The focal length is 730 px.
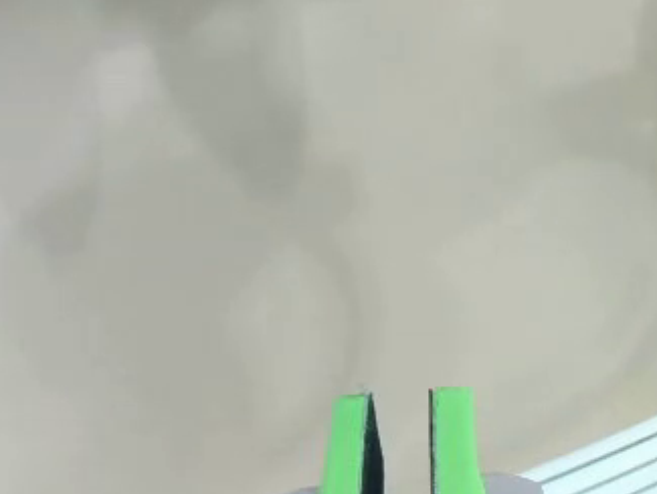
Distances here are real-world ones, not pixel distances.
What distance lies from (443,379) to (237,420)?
0.128 meters

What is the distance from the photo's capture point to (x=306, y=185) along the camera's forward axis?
39.9 centimetres

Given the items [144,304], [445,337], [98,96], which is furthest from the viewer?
[445,337]

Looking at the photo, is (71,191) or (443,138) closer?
(71,191)

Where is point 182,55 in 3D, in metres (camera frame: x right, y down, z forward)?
(-0.077, -0.099, 0.370)

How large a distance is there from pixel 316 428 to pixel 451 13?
25.4 centimetres

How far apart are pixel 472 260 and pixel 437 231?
0.029 m

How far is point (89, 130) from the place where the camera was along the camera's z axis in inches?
14.60

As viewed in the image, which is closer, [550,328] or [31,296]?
[31,296]

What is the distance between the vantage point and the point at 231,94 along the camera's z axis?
1.246ft

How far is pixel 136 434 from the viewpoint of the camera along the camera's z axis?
1.364ft

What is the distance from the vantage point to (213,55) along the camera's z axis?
0.373 m

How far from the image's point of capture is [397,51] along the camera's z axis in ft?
1.278

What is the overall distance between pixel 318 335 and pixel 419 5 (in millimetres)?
194

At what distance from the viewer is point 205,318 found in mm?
406

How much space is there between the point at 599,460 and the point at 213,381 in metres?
0.418

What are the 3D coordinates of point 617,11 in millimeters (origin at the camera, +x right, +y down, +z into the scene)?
(173, -143, 405)

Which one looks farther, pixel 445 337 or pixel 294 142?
pixel 445 337

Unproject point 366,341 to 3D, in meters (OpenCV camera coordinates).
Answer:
(0.022, 0.055, 0.428)

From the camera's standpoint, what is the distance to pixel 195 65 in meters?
0.373

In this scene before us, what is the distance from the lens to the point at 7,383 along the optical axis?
39.4cm

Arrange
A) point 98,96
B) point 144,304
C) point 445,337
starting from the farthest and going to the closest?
point 445,337 > point 144,304 > point 98,96

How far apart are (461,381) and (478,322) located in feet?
0.128
